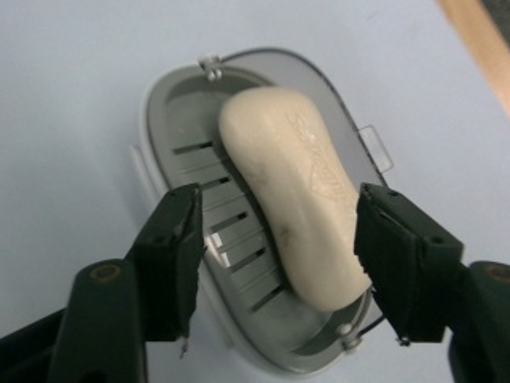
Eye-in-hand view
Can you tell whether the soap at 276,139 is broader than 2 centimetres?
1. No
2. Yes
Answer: 2
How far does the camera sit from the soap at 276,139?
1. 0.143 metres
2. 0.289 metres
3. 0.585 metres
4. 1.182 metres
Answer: 1
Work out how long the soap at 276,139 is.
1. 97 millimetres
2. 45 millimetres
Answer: 1
